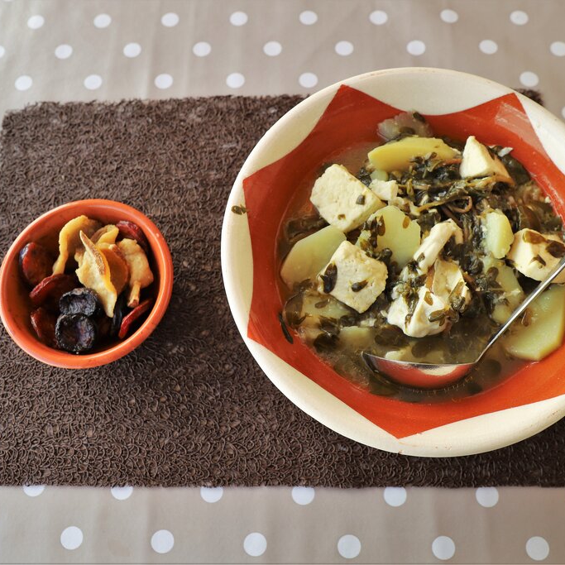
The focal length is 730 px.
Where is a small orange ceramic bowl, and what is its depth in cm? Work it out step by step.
Location: (49, 239)
Endpoints: (5, 327), (160, 234)
Apparent size = √((160 - 5)² + (327 - 234)²) = 181 px
Physical size ≈ 11.5 cm
Distance = focal length · physical size / apparent size = 730 · 11.5 / 181 = 46.4 cm
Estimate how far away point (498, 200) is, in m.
0.452
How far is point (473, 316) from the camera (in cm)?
44.2
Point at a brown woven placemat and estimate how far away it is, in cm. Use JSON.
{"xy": [193, 345], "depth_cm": 49.6}
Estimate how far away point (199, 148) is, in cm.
54.8
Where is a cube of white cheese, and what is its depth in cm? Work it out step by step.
Location: (431, 302)
Endpoints: (400, 328), (462, 273)
Apparent size = √((462 - 400)² + (328 - 273)²) = 83 px
Physical size ≈ 4.9 cm
Distance = focal length · physical size / apparent size = 730 · 4.9 / 83 = 43.1 cm
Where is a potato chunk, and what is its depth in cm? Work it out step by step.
Location: (408, 152)
Endpoints: (369, 158), (454, 149)
Apparent size = √((454 - 369)² + (158 - 149)²) = 85 px
Physical size ≈ 5.4 cm
Distance = focal length · physical size / apparent size = 730 · 5.4 / 85 = 46.4 cm
